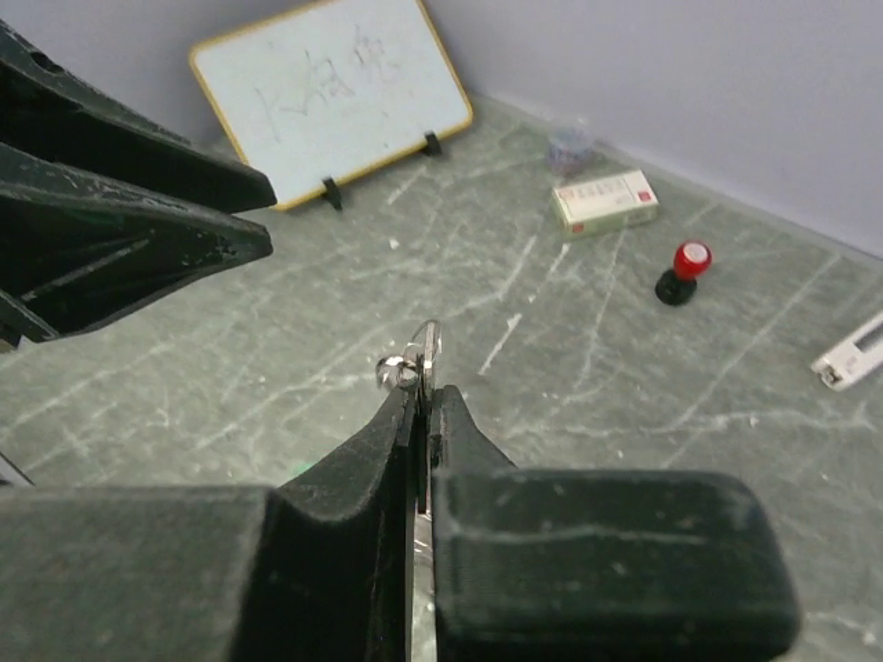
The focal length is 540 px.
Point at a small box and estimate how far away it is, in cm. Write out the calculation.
Location: (621, 200)
Opposite edges: (557, 215), (654, 193)
Size in the image = √((654 - 557)² + (215 - 193)²) = 99 px
True size ≈ 11.8 cm
Depth = focal length × true size / size in the image = 540 × 11.8 / 99 = 64.4 cm
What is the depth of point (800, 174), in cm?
62.2
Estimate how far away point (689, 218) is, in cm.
66.6
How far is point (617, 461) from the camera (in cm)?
52.6
